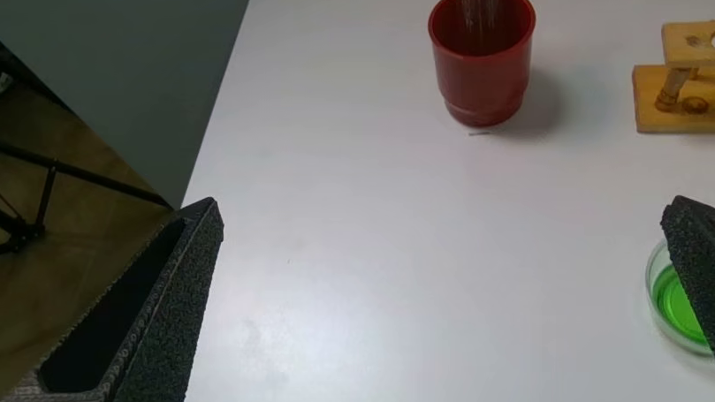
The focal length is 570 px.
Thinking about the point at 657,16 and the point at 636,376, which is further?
the point at 657,16

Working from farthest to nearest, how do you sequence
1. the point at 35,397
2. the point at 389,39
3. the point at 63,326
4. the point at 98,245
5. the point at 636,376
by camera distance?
the point at 98,245 → the point at 63,326 → the point at 389,39 → the point at 636,376 → the point at 35,397

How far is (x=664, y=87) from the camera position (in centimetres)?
43.7

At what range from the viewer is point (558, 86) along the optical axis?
0.51m

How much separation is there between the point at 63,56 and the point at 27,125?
119.6 cm

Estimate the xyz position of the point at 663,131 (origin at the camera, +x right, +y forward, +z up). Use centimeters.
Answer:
(25.3, 45.5, 5.8)

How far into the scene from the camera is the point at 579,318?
0.39 m

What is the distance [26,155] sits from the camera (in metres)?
1.32

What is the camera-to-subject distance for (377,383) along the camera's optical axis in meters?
0.40

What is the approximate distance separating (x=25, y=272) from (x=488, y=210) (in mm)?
1497

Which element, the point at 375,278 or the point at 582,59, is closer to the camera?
the point at 375,278

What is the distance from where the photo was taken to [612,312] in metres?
0.39

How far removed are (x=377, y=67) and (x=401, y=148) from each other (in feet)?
0.34

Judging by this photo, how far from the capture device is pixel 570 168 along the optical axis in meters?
0.46

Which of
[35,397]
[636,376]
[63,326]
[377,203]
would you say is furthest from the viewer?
[63,326]

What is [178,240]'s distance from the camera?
108 millimetres

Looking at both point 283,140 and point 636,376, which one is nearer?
point 636,376

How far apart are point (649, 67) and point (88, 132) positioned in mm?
1733

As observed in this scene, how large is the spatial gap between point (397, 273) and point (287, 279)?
89mm

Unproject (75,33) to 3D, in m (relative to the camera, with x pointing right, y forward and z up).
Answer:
(-0.388, 0.833, 0.232)

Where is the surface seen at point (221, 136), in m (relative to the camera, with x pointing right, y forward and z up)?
(-0.128, 0.561, 0.061)

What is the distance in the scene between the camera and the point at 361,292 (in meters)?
0.44

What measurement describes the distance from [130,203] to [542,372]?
1.45 metres
